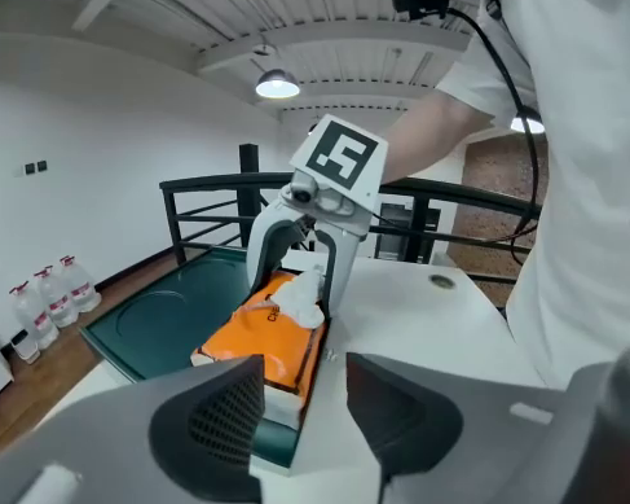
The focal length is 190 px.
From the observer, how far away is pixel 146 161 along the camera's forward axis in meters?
1.660

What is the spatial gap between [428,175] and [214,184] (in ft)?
15.255

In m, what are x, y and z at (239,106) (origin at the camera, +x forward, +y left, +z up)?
(2.993, 1.354, 2.681)

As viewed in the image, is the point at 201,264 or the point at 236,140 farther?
the point at 236,140

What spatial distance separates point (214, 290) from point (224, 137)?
3.533 metres

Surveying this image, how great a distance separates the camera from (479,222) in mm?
3763

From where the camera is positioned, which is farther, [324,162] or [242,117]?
[242,117]

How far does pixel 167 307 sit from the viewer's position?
7.34 inches

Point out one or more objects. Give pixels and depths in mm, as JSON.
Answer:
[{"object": "pack", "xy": [263, 336], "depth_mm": 141}]

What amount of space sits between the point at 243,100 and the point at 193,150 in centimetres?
168.1

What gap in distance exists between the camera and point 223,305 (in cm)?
20.5

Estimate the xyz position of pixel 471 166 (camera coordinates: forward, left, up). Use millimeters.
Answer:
(3574, -3537, 1954)

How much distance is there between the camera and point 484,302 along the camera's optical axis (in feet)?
1.039

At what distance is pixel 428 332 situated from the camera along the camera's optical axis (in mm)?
256

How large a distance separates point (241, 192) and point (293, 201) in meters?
1.741

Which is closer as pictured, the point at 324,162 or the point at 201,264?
the point at 324,162

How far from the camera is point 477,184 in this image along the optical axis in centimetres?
343.2

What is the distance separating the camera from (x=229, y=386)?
0.060 metres
